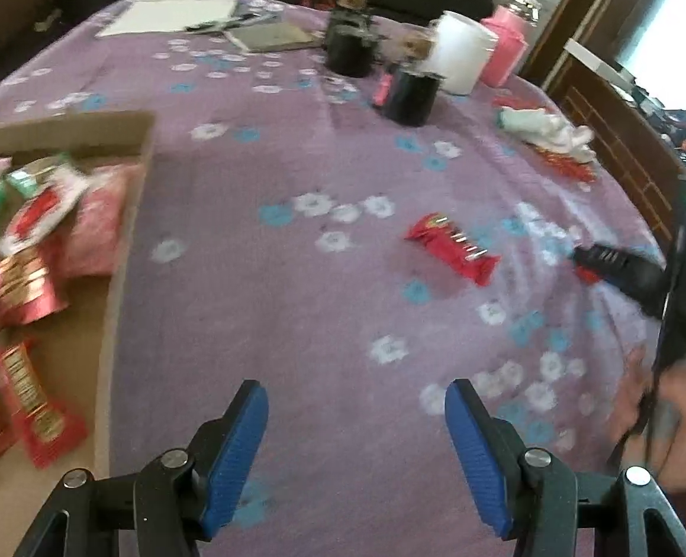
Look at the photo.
depth of the spot at (x=115, y=297)
=> 0.138 m
depth of the spot at (x=87, y=245)
=> 0.165 m
depth of the spot at (x=173, y=59)
=> 0.331 m
depth of the spot at (x=477, y=420)
=> 0.087 m
depth of the spot at (x=364, y=80)
=> 0.391 m
